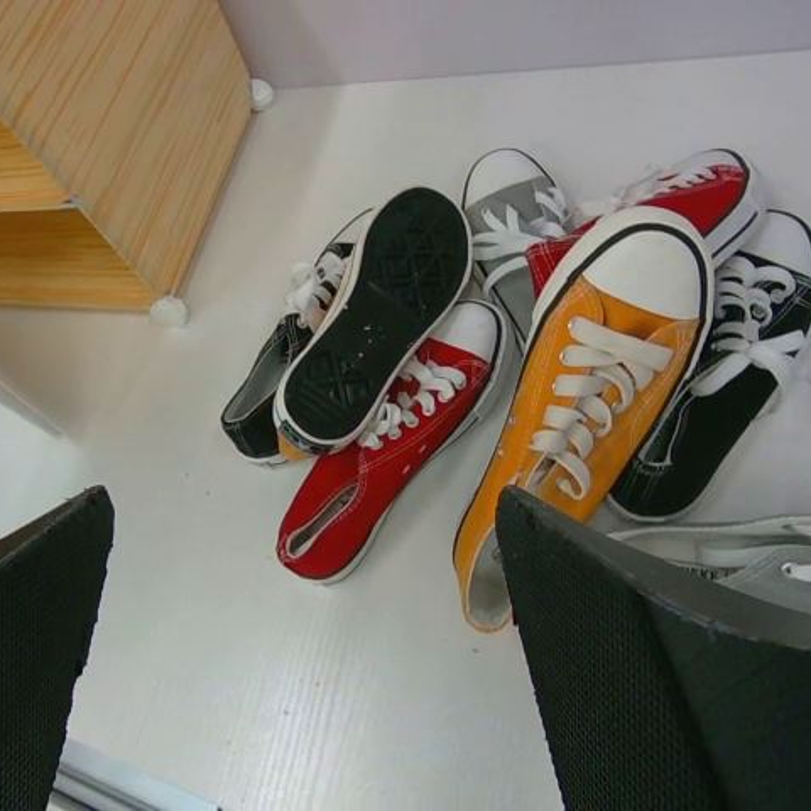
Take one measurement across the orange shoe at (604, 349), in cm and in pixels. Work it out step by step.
Real span ≈ 23.2 cm
Endpoints: (461, 589), (684, 218)
Span in the image = √((684 - 461)² + (589 - 218)²) = 433 px
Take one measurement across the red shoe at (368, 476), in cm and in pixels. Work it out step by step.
Real span ≈ 24.1 cm
Endpoints: (290, 568), (505, 316)
Span in the image = √((505 - 290)² + (568 - 316)²) = 331 px
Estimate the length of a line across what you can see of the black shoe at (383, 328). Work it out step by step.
Real span ≈ 6.6 cm
Endpoints: (334, 302), (416, 346)
Span in the image = √((416 - 334)² + (346 - 302)²) = 93 px
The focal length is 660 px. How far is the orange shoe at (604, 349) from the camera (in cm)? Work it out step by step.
Distance = focal length · real span / span in the image = 660 · 23.2 / 433 = 35.4 cm
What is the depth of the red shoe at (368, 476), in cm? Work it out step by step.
Distance = focal length · real span / span in the image = 660 · 24.1 / 331 = 48.1 cm
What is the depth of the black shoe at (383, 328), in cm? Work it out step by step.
Distance = focal length · real span / span in the image = 660 · 6.6 / 93 = 46.8 cm
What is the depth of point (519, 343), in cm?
50.1
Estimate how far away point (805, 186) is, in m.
0.50
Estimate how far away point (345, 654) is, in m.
0.46
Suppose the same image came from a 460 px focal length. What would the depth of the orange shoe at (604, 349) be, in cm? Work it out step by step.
Distance = focal length · real span / span in the image = 460 · 23.2 / 433 = 24.6 cm
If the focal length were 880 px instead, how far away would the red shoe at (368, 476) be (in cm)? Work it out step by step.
Distance = focal length · real span / span in the image = 880 · 24.1 / 331 = 64.1 cm
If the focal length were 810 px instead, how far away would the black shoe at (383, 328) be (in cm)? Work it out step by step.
Distance = focal length · real span / span in the image = 810 · 6.6 / 93 = 57.5 cm
